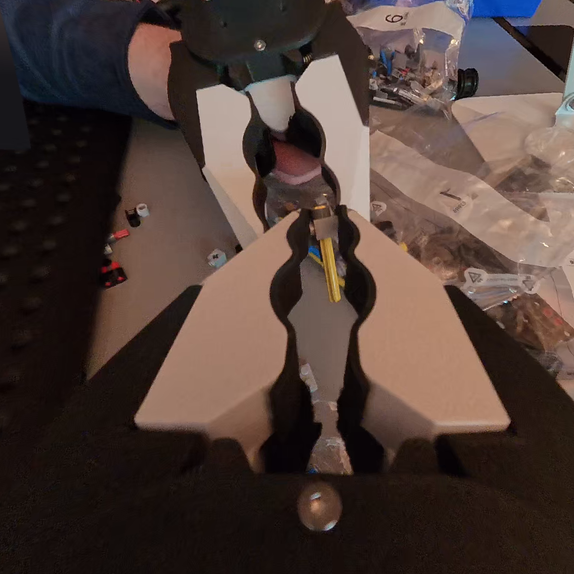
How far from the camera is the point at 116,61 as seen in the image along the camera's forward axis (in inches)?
10.64

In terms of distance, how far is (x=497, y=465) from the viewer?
0.191 feet

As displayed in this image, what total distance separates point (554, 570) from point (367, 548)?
22mm

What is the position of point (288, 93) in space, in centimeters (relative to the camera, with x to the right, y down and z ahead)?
(0.2, -10.4, 19.0)

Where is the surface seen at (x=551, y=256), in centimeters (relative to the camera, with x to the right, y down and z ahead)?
(16.2, -1.9, 21.1)

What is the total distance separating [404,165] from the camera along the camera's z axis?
0.301 metres

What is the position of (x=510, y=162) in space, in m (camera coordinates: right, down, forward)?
(0.197, -0.110, 0.300)

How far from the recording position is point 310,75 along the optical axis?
0.167m

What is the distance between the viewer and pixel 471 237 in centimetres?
24.6

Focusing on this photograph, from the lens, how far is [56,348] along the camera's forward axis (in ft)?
0.734

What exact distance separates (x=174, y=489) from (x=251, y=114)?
15.6cm

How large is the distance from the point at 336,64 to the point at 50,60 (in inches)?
9.44

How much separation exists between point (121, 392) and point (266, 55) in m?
0.165

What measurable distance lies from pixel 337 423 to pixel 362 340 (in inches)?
5.90

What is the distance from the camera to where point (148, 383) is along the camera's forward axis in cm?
7.5

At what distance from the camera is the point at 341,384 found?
226 millimetres

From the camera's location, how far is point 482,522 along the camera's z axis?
0.162 feet
